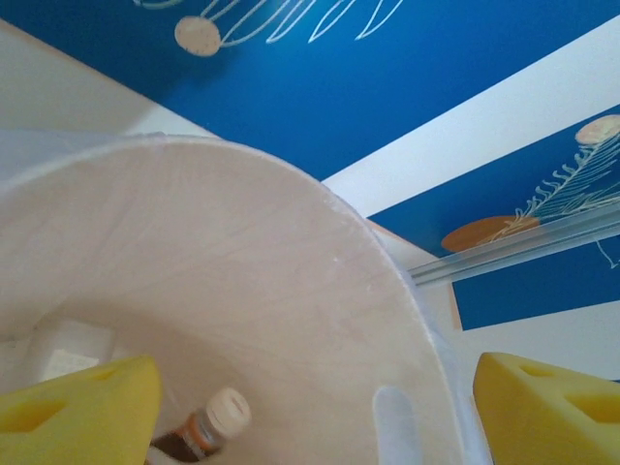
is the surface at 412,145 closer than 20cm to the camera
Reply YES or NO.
NO

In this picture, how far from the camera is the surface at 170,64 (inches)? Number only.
13

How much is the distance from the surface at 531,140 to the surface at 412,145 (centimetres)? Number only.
14

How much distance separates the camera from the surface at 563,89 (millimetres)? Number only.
374

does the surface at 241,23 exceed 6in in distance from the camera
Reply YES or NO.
YES

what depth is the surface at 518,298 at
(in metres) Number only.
0.67

